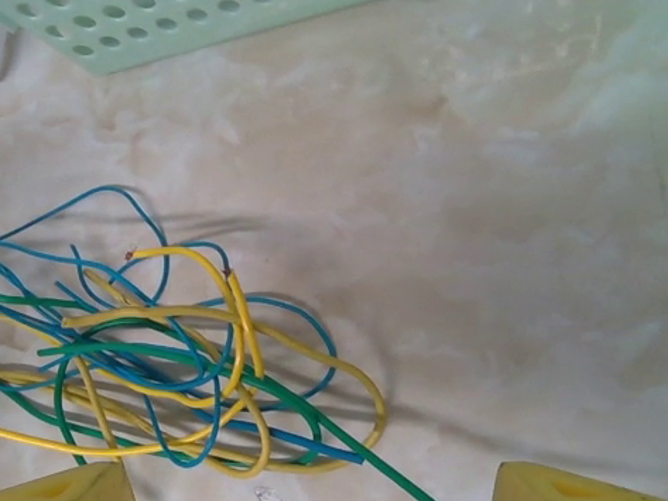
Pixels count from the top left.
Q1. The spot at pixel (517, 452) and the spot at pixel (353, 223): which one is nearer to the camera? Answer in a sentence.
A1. In the depth comparison of the spot at pixel (517, 452) and the spot at pixel (353, 223), the closer one is the spot at pixel (517, 452).

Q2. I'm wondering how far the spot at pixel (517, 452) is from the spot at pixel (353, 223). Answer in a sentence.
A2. In the real scene, the spot at pixel (353, 223) and the spot at pixel (517, 452) are separated by 9.5 cm, point to point.

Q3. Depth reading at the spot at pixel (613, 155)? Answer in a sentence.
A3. The spot at pixel (613, 155) is at a depth of 18.5 cm.

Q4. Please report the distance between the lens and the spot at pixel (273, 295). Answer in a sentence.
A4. The spot at pixel (273, 295) appears at a camera distance of 21.1 cm.

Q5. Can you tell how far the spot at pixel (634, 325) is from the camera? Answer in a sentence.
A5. Relative to the camera, the spot at pixel (634, 325) sits at a depth of 17.0 cm.

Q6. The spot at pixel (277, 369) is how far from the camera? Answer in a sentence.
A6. The spot at pixel (277, 369) is at a depth of 20.2 cm.

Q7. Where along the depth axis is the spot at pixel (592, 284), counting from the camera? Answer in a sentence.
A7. From the lens, the spot at pixel (592, 284) is about 17.6 cm away.

